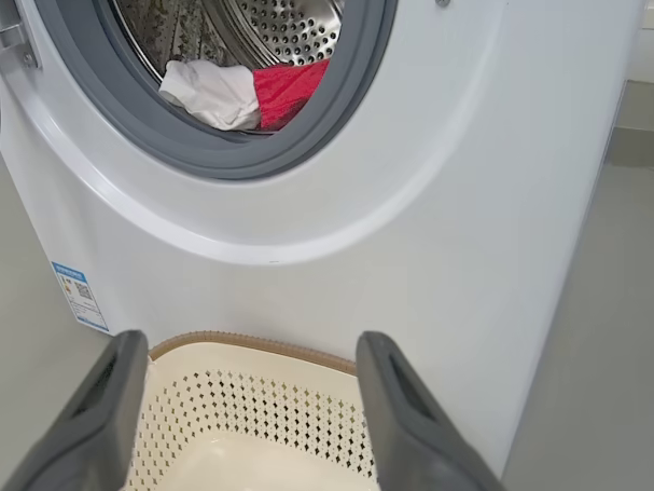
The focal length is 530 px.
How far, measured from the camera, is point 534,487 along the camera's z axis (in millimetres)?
563

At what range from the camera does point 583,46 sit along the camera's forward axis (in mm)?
312

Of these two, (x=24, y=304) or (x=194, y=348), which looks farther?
(x=24, y=304)

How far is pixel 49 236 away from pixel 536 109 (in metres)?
0.583

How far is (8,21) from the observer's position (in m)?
0.492

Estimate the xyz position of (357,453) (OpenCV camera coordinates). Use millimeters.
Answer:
(32, 221, 552)

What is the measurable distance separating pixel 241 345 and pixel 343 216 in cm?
19.1

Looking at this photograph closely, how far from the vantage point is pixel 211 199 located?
51.4 centimetres

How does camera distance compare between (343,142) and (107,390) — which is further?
(343,142)

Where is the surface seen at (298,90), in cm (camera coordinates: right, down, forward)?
(-2.7, -13.7, 48.8)

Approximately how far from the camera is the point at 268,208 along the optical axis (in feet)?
1.605

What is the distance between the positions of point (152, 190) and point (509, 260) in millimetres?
350

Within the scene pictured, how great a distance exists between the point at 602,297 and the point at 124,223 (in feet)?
2.210

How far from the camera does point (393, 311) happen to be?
463 mm

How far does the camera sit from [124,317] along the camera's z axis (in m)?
0.677

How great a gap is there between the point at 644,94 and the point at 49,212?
120.0 centimetres

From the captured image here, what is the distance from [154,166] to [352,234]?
223 millimetres

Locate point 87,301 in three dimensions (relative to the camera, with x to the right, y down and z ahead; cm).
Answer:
(-33.6, 7.7, 69.7)

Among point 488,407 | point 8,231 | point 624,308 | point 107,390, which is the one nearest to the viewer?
point 107,390

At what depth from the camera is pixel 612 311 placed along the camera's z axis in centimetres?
79.3

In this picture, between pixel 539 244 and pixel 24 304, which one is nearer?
pixel 539 244

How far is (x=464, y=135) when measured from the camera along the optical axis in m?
0.360

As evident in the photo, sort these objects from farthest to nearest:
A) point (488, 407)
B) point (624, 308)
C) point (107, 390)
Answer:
point (624, 308)
point (488, 407)
point (107, 390)
